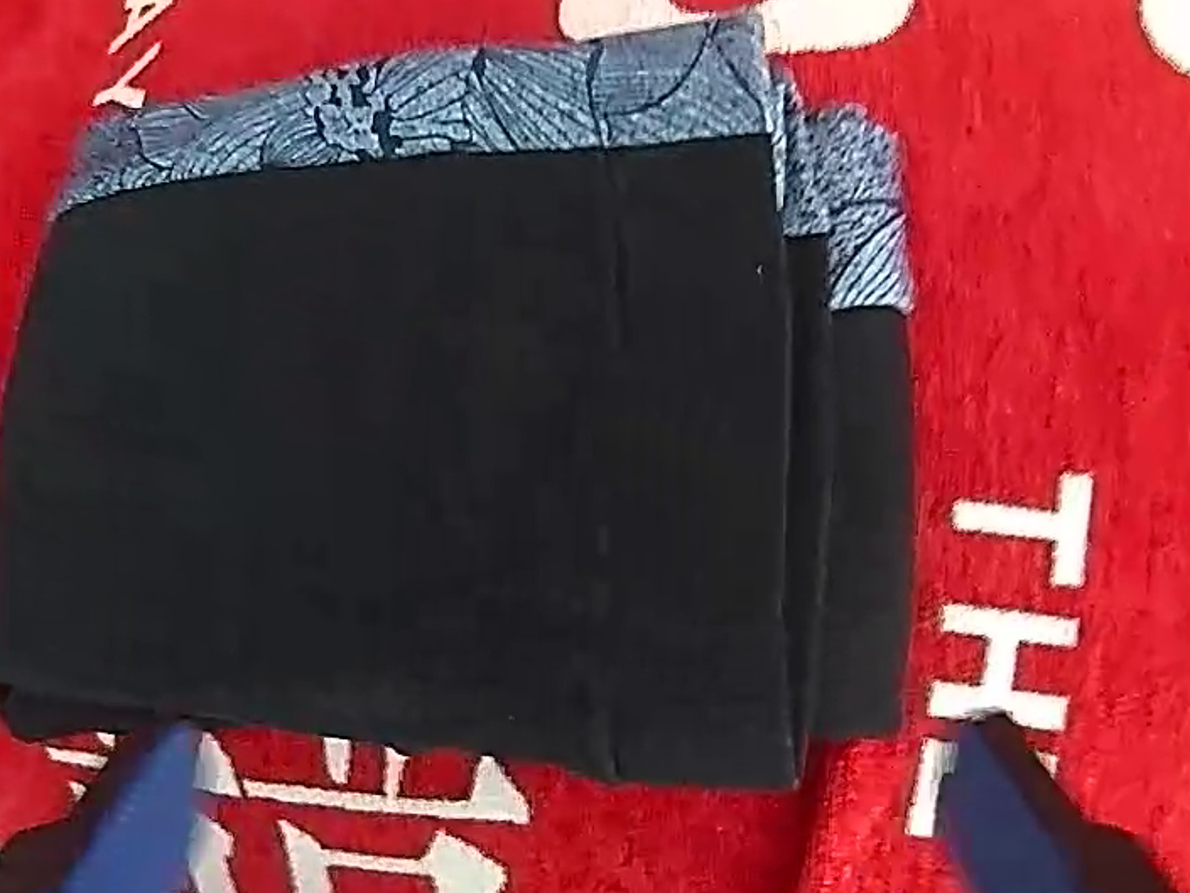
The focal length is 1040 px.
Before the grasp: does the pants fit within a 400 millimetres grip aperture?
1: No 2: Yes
2

